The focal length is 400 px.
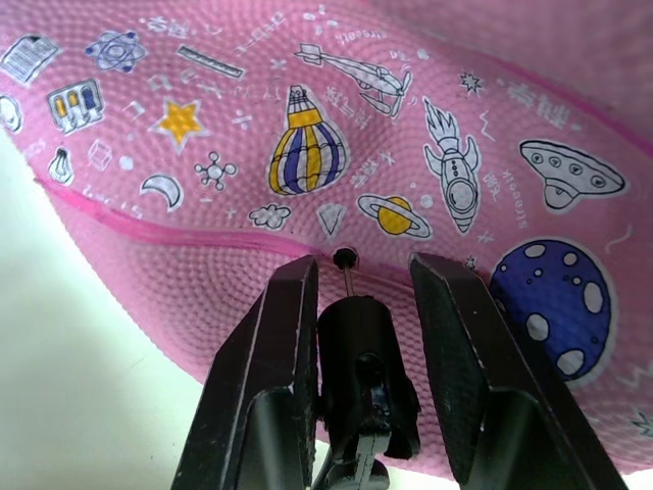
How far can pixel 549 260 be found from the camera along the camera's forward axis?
0.079 m

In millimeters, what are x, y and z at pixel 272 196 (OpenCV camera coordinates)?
(-13, -11, 98)

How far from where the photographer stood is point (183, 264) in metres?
0.091

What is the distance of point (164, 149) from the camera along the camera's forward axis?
84mm

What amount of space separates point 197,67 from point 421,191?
60 mm

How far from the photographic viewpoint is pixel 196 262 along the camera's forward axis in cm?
9.2

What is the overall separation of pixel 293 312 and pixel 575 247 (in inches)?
2.18

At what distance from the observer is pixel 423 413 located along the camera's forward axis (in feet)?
0.314

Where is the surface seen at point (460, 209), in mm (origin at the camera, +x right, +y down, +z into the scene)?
(33, -8, 99)

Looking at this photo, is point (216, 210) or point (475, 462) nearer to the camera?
point (475, 462)

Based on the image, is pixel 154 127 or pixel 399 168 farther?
pixel 399 168

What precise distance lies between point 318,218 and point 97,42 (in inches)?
2.42

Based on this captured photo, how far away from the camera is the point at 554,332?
0.246ft

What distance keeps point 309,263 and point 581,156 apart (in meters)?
0.058

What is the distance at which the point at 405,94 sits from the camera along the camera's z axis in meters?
0.098

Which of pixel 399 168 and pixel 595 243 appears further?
pixel 399 168

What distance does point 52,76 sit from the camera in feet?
0.264

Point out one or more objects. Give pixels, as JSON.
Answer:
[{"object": "needle", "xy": [348, 277]}]
